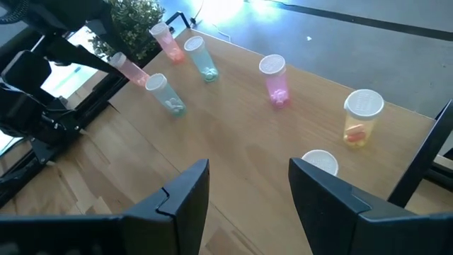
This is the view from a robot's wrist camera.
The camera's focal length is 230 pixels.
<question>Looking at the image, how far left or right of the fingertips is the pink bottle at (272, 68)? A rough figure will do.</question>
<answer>3 centimetres to the right.</answer>
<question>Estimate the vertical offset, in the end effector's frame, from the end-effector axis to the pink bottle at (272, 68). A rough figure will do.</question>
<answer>3 centimetres up.</answer>
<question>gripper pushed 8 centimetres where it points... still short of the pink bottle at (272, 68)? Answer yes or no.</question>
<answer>Yes.</answer>
